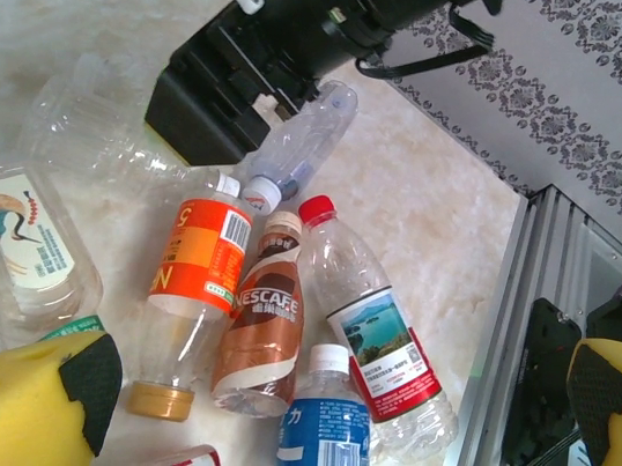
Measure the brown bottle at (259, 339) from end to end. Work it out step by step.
True span: about 16.3 cm
Edges: (249, 415), (277, 213)
Span in pixels = sqrt((277 - 249)^2 + (415 - 213)^2) = 204 px
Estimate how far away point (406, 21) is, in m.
0.22
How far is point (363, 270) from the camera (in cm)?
37.8
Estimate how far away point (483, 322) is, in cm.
49.4
